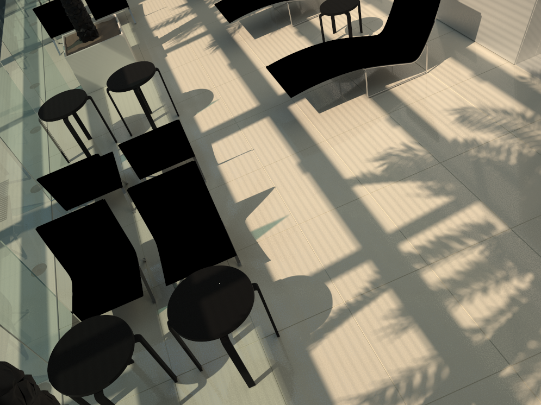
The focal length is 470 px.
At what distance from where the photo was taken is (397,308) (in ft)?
12.9

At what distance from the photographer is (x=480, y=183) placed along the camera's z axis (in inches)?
188

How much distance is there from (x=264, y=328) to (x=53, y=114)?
4192mm

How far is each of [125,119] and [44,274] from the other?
321 cm

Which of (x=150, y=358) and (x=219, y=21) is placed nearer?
(x=150, y=358)

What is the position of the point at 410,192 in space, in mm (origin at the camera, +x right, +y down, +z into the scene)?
(1428, -89, 4917)

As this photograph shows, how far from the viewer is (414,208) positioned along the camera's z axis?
4744 millimetres

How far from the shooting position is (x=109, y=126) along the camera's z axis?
7.48m

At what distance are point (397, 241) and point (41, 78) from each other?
6.68m

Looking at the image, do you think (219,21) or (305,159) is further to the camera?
(219,21)

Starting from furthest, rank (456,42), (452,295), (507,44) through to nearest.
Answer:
(456,42) > (507,44) > (452,295)

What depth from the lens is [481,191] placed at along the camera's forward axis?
185 inches

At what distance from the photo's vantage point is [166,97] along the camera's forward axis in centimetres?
770

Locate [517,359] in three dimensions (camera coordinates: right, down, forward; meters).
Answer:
(1.84, 1.15, 3.36)

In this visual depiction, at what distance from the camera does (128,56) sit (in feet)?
27.5

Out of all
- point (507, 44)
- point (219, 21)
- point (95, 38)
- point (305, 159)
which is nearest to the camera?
point (305, 159)

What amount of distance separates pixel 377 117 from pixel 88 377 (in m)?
4.41

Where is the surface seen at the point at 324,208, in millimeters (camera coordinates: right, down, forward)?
(572, 71, 5049)

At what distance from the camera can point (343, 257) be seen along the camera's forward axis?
4.50 meters

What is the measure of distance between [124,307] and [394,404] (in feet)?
9.17

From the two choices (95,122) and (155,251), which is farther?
(95,122)

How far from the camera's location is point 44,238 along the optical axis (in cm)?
456

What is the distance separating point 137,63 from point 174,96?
0.89m
